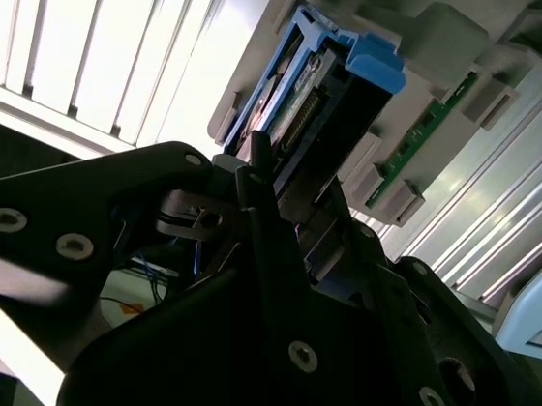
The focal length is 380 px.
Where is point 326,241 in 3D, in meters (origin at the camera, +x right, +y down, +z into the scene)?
(0.019, 0.013, 0.130)

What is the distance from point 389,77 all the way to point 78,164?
9.1 cm

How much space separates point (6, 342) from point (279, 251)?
0.185ft

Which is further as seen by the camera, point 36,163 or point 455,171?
point 36,163

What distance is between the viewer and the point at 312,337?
7.3cm

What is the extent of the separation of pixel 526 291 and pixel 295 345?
1.353ft

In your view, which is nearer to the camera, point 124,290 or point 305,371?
point 305,371

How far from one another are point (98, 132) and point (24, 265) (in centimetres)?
31.2

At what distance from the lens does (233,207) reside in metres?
0.113

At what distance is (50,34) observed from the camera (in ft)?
0.983

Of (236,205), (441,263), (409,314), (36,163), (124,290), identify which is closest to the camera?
(409,314)

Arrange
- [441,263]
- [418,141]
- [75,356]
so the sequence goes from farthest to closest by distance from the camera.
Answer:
[441,263] > [418,141] > [75,356]

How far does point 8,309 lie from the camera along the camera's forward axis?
6.6 centimetres

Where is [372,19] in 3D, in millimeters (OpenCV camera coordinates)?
(74, -135, 281)

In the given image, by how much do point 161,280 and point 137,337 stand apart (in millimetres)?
1335

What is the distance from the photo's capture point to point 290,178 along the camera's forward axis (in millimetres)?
137

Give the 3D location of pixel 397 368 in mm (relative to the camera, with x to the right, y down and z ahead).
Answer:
(25, 32, 75)

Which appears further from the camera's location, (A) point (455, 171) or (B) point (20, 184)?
(A) point (455, 171)

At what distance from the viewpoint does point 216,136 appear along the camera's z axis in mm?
334

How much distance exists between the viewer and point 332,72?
12.3cm

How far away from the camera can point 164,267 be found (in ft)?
4.212

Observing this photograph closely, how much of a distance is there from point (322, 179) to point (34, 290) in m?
0.097

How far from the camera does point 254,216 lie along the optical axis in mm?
98
